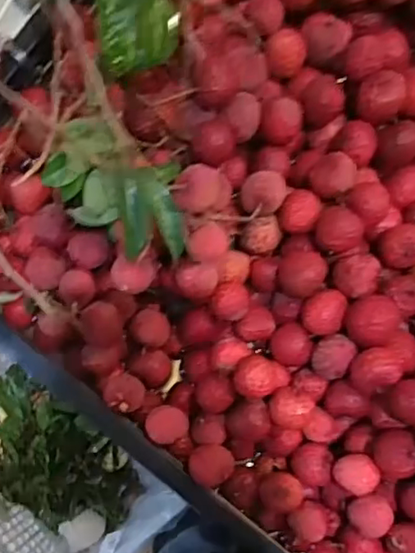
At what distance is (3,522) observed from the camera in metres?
0.967

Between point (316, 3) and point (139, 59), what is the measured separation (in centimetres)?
19.5

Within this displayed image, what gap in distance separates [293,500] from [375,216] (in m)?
0.222

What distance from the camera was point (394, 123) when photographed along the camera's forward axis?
0.515m

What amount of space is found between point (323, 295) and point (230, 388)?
3.90 inches

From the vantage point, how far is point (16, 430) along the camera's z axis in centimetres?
100.9

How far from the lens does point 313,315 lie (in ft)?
1.554

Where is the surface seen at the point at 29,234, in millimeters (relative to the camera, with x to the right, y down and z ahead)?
(-145, -32, 480)

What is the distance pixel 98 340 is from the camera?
1.502 ft

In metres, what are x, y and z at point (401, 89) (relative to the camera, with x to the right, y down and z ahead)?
(0.134, -0.127, 0.497)

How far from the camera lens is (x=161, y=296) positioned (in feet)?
1.723

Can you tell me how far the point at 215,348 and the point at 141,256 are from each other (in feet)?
0.334

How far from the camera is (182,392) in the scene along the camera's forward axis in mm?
494

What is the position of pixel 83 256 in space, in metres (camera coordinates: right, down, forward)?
(-0.097, -0.013, 0.459)

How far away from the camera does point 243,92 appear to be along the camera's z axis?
0.488m

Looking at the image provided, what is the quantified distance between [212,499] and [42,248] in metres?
0.243

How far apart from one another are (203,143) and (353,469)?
263 millimetres

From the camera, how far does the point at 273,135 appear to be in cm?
50.4
